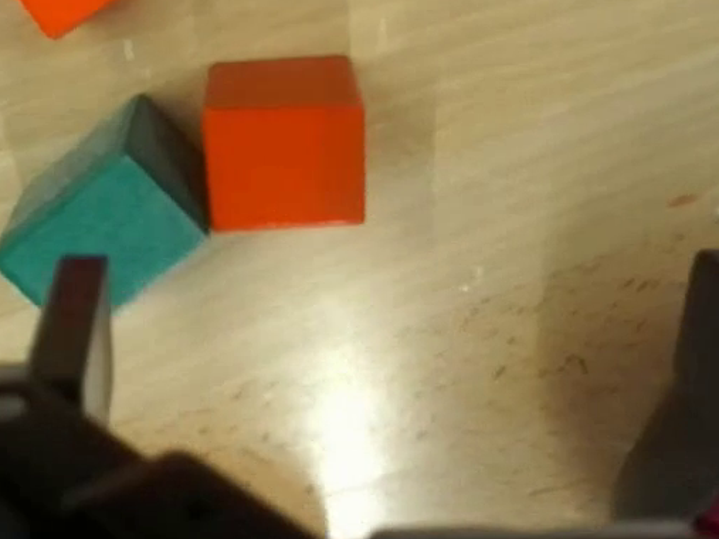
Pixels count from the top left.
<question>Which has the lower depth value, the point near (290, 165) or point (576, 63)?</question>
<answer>point near (290, 165)</answer>
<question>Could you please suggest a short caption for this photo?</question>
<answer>Colored blocks beneath an open gripper</answer>
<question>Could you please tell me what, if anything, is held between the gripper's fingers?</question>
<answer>Nothing is held</answer>
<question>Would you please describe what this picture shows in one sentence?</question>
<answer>A dark gripper is open above a pale, scuffed wood-look surface, with a teal block and a red-orange block side by side and part of another red-orange object at the top left edge.</answer>
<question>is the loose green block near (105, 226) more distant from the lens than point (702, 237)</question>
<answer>no</answer>
